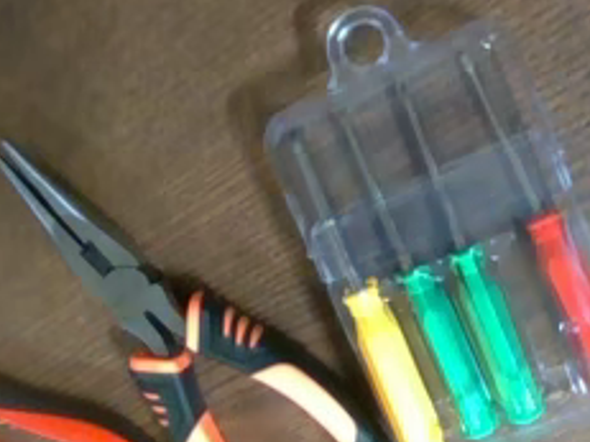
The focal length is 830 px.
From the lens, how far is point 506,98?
23.7 centimetres

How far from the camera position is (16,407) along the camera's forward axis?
0.871ft

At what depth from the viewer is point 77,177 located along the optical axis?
0.856 ft

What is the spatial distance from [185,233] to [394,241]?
0.215 feet

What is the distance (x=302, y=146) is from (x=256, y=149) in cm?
1.8

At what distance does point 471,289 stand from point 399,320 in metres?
0.022

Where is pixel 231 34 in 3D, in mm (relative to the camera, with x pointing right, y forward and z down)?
(-19, 249, -55)

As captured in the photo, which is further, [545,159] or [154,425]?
[154,425]

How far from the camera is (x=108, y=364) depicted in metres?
0.268

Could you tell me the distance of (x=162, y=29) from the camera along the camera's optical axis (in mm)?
251

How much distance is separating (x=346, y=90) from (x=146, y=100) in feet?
0.202

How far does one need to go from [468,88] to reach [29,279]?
0.491ft

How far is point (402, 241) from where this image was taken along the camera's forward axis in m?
0.241

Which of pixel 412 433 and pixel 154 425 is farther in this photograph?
pixel 154 425

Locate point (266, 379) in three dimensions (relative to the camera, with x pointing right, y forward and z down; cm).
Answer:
(-0.9, 24.6, 4.8)

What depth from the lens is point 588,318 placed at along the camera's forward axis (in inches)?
9.36

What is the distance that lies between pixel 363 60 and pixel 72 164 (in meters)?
0.096

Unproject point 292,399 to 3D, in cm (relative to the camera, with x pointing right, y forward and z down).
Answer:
(-0.1, 26.2, 5.7)

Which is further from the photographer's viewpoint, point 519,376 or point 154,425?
point 154,425

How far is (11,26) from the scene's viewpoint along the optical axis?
0.844ft

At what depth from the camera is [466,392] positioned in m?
0.242
